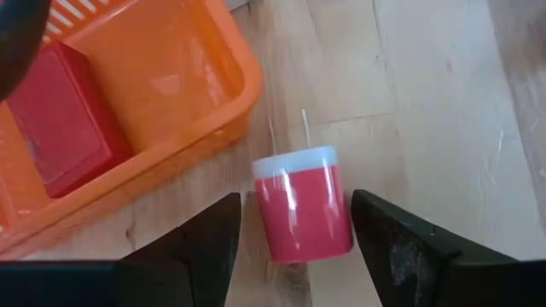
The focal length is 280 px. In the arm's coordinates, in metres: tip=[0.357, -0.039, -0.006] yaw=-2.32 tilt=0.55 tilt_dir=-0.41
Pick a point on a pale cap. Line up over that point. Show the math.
Pale cap: at (296, 162)
Spot straight below the gripper: (300, 204)
Error right in the image ≈ 0.002 m
Error up in the image ≈ 0.014 m
Image right, in the arm's axes = (cos(yaw), sin(yaw)) = (cos(-2.32), sin(-2.32)) = (-0.681, -0.732)
Image up, in the arm's axes = (-sin(yaw), cos(yaw)) = (0.732, -0.681)
Move = error right · image right + error up · image up = 0.002 · (-0.681, -0.732) + 0.014 · (0.732, -0.681) = (0.009, -0.011) m
Target = tip + move = (0.357, -0.039) + (0.009, -0.011) = (0.366, -0.050) m
Length of the move = √(0.009² + (-0.011)²) = 0.014 m
Lined up to begin with (within 0.02 m)? 0.014 < 0.02, so yes
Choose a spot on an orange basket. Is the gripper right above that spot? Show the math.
Orange basket: at (183, 63)
Spot straight below the gripper: (300, 204)
Error right in the image ≈ -0.053 m
Error up in the image ≈ 0.066 m
Image right, in the arm's axes = (cos(yaw), sin(yaw)) = (cos(-2.32), sin(-2.32)) = (-0.681, -0.732)
Image up, in the arm's axes = (-sin(yaw), cos(yaw)) = (0.732, -0.681)
Move = error right · image right + error up · image up = -0.053 · (-0.681, -0.732) + 0.066 · (0.732, -0.681) = (0.084, -0.006) m
Target = tip + move = (0.357, -0.039) + (0.084, -0.006) = (0.441, -0.045) m
Length of the move = √(0.084² + (-0.006)²) = 0.084 m
Lined up (within 0.02 m)? 0.084 ≥ 0.02, so no
